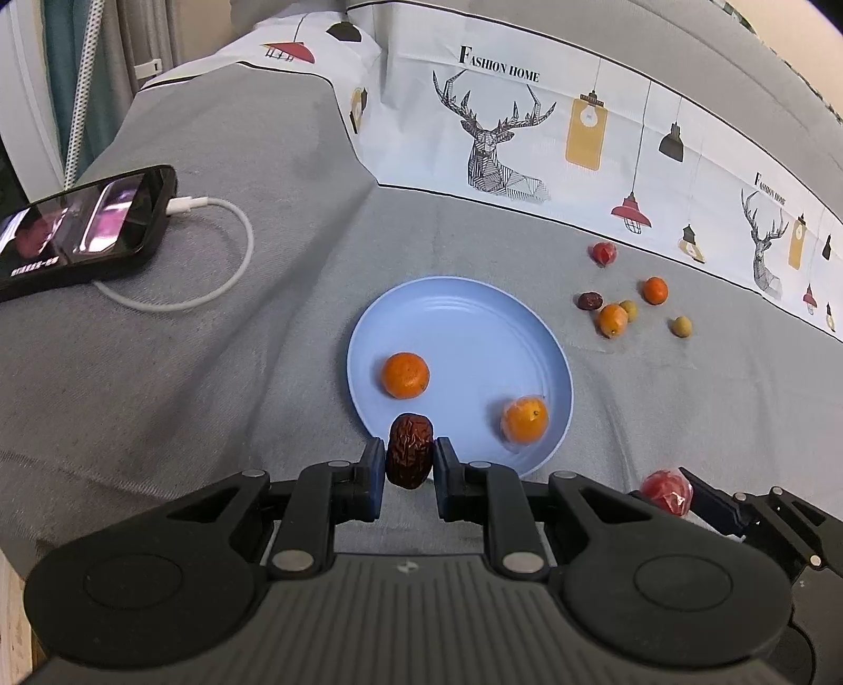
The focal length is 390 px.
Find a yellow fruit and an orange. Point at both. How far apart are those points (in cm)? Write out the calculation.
Yellow fruit: at (613, 320), depth ≈ 39.5 cm
Orange: at (405, 374), depth ≈ 30.6 cm
Gap across the image ≈ 23.5 cm
Depth gap = 39.5 - 30.6 = 8.9 cm
Total distance = sqrt(gap across the image^2 + depth gap^2) = sqrt(23.5^2 + 8.9^2) = 25.1 cm
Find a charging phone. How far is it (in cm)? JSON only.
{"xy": [104, 229], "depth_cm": 15.0}
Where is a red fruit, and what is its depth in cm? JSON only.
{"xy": [668, 488], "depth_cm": 16.1}
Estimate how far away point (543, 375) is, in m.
0.351
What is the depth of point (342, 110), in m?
0.361
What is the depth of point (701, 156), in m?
0.488
